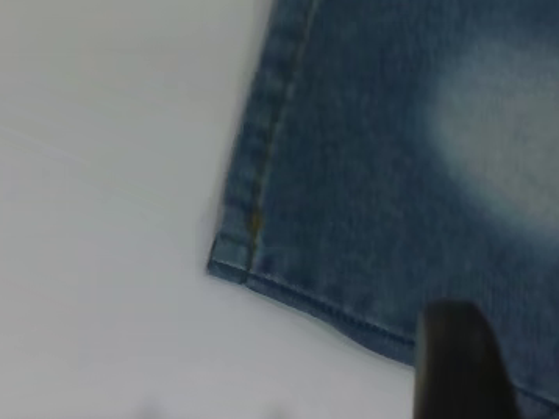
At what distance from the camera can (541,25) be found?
0.453 metres

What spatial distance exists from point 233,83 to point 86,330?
125mm

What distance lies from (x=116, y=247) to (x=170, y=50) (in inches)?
3.69

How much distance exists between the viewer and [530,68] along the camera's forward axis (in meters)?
0.444

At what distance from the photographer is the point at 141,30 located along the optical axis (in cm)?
42.3

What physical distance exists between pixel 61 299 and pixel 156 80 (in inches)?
4.08

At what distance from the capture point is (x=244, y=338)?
1.267 ft

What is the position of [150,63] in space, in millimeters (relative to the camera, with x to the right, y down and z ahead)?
(-57, -64, 418)

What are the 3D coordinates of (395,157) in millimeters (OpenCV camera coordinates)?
(51, -23, 417)

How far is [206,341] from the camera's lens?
1.258ft

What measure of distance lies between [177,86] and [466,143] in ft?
0.429

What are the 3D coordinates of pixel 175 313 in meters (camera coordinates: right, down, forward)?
(-0.041, 0.041, 0.385)

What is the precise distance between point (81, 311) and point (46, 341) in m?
0.017

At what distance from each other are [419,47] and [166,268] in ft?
0.510

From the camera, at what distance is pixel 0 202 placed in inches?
15.24

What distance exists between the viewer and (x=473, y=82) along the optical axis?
0.436 meters

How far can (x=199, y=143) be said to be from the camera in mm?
410

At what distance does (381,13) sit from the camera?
0.440 m
